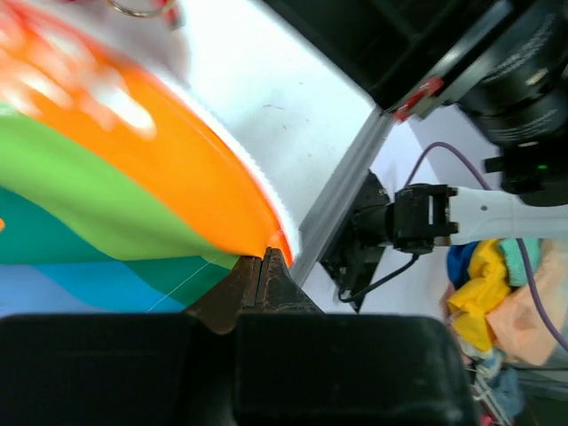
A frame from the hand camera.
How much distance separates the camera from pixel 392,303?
59.4 centimeters
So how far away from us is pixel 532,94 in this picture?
15.7 centimeters
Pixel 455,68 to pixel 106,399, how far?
13.8 centimeters
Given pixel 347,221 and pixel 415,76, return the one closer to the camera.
pixel 415,76
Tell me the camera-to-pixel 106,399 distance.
3.0 centimeters
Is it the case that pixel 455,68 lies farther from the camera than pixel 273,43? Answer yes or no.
no
